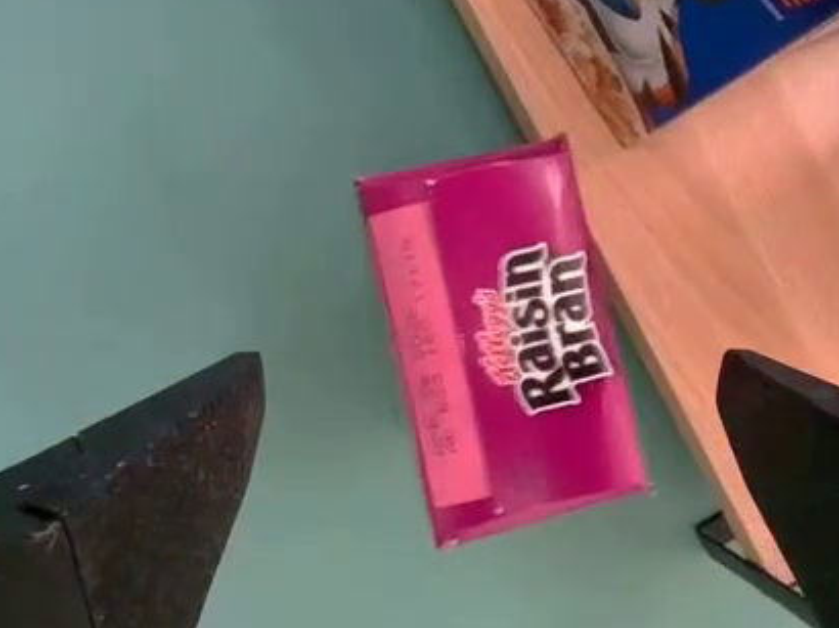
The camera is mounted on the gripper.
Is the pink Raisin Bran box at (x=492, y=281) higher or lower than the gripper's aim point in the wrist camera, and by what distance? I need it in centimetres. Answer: 0.7cm up in the tool frame.
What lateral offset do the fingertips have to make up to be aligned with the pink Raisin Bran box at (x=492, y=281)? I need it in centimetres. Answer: Roughly 0.1cm left for the pink Raisin Bran box at (x=492, y=281).
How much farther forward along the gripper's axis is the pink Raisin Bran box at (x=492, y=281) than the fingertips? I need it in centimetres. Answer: Looks like 3.2cm.
